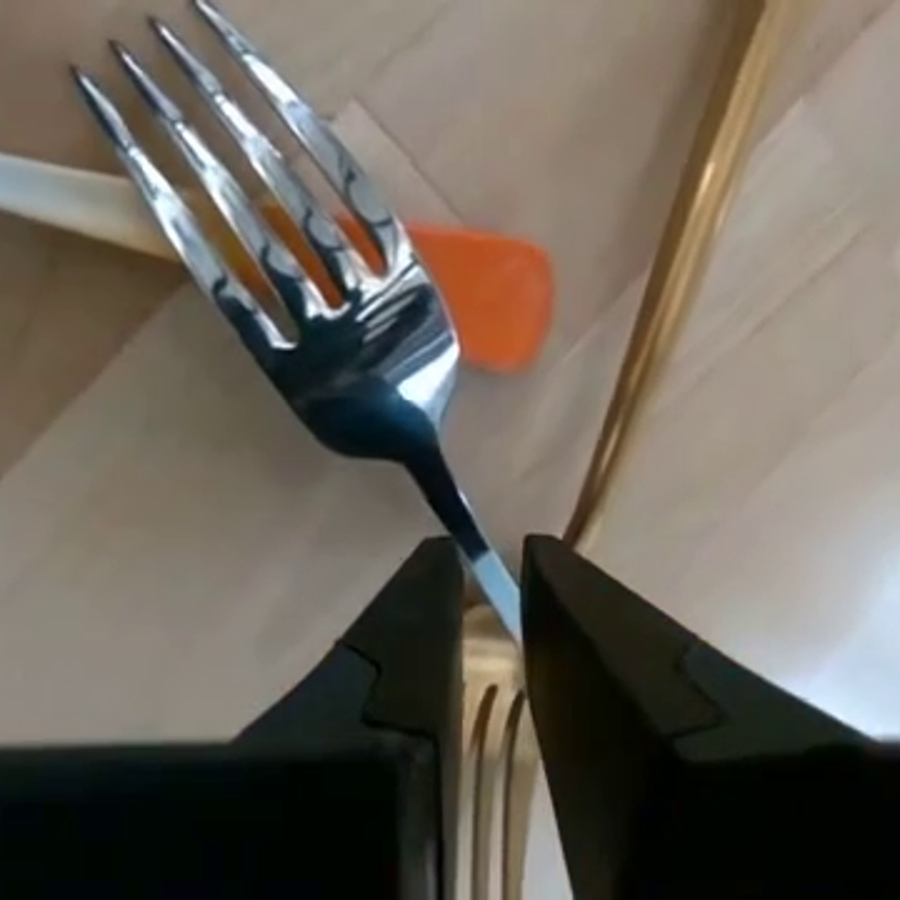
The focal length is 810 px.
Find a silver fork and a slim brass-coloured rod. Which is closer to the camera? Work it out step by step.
Silver fork: at (361, 373), depth ≈ 9.6 cm
Slim brass-coloured rod: at (716, 158), depth ≈ 11.8 cm
Compare the depths: 9.6 < 11.8
Closer to the camera: silver fork
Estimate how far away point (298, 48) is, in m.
0.10
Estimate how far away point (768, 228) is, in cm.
13.1
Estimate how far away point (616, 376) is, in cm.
12.8
